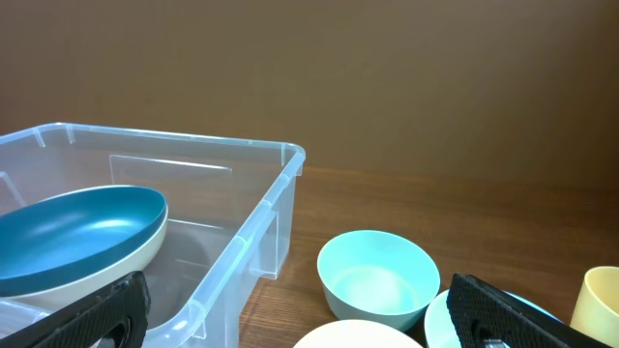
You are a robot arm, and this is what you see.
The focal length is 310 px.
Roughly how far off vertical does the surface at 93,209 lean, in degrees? 48
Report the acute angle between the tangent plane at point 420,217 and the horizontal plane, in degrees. 0
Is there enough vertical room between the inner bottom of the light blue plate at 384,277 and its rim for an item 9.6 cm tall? nope
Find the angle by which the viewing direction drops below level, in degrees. 26
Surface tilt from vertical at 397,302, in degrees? 85
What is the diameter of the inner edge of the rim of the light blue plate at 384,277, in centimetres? 10.9
